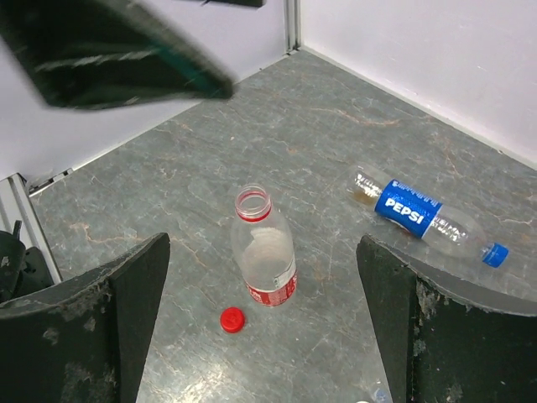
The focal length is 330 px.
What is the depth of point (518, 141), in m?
0.571
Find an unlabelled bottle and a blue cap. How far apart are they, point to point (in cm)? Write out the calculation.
Unlabelled bottle: at (262, 238), depth ≈ 29.9 cm
Blue cap: at (498, 252), depth ≈ 41.5 cm
Offset across the image ≈ 30.2 cm
Depth offset = 41.5 − 29.9 = 11.6 cm
Straight-line distance = √(offset across the image² + depth offset²) = √(30.2² + 11.6²) = 32.4 cm
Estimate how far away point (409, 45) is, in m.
0.639
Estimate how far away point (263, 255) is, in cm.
31.3
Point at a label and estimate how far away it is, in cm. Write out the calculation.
Location: (413, 209)
Opposite edges: (383, 192), (431, 221)
Apparent span = √((431 − 383)² + (221 − 192)²) = 56 px
True span ≈ 7.4 cm
Distance from the camera = focal length × true span ÷ apparent span = 330 × 7.4 ÷ 56 = 43.6 cm
